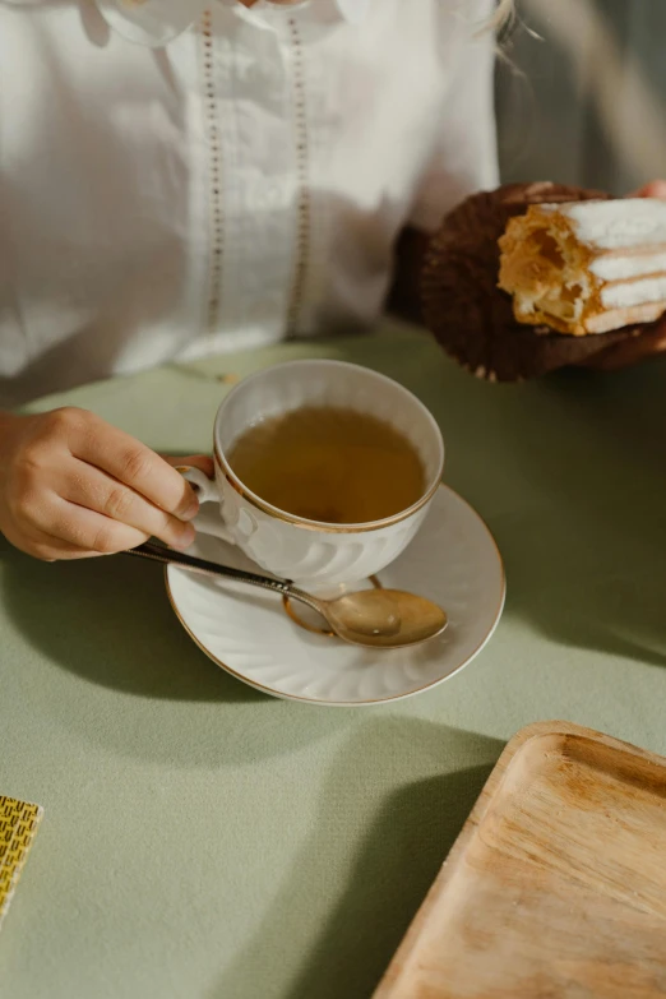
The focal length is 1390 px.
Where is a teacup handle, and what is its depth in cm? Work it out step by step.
Pixel: (206, 498)
Endpoints: (189, 465), (227, 544)
Apparent size = √((227 − 189)² + (544 − 465)²) = 88 px
True size ≈ 3.7 cm
Depth = focal length × true size ÷ apparent size = 1390 × 3.7 ÷ 88 = 58.4 cm
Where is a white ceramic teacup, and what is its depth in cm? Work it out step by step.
Pixel: (291, 531)
Endpoints: (253, 559), (383, 375)
Apparent size = √((383 − 253)² + (559 − 375)²) = 225 px
True size ≈ 9.2 cm
Depth = focal length × true size ÷ apparent size = 1390 × 9.2 ÷ 225 = 56.8 cm
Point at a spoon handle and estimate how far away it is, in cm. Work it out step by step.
Pixel: (208, 567)
Endpoints: (128, 549), (291, 588)
Apparent size = √((291 − 128)² + (588 − 549)²) = 168 px
True size ≈ 7.0 cm
Depth = focal length × true size ÷ apparent size = 1390 × 7.0 ÷ 168 = 57.9 cm
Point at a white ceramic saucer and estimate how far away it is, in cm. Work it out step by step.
Pixel: (332, 662)
Endpoints: (197, 642), (503, 591)
Apparent size = √((503 − 197)² + (642 − 591)²) = 310 px
True size ≈ 12.7 cm
Depth = focal length × true size ÷ apparent size = 1390 × 12.7 ÷ 310 = 56.9 cm
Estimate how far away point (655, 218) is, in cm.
62.8
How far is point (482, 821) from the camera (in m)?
0.51
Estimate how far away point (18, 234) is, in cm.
68.5
